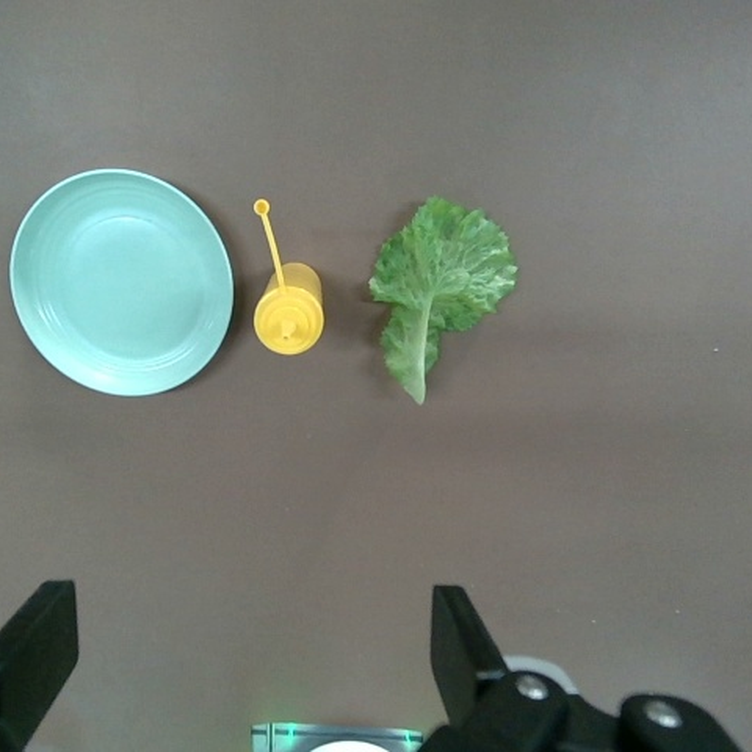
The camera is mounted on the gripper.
### Sweeping across the image from its left edge, which of the yellow squeeze bottle near (290, 306) or the green lettuce leaf would the gripper draw level with first?
Options: the yellow squeeze bottle | the green lettuce leaf
the yellow squeeze bottle

### If a divider were set up midway between the green lettuce leaf and the yellow squeeze bottle near (290, 306), which compartment would the yellow squeeze bottle near (290, 306) end up in, from the camera's view: left or right?
Options: right | left
left

